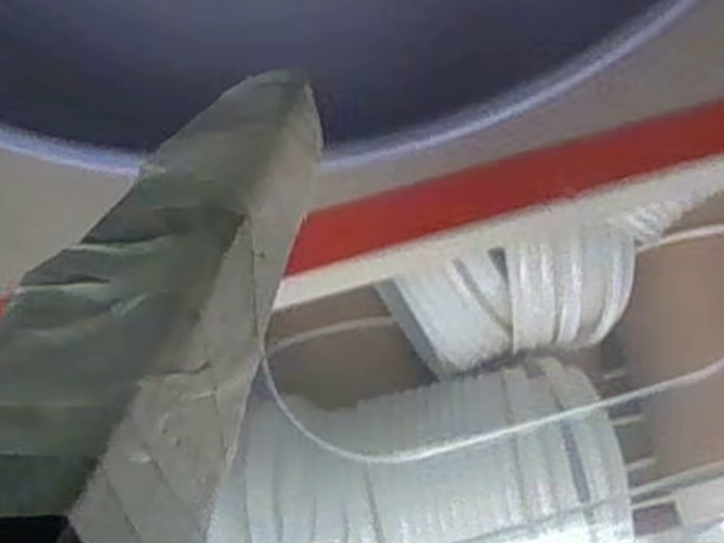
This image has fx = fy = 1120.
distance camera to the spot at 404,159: 19.0 centimetres
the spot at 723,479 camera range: 35.7 centimetres
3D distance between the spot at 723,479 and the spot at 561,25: 22.3 centimetres
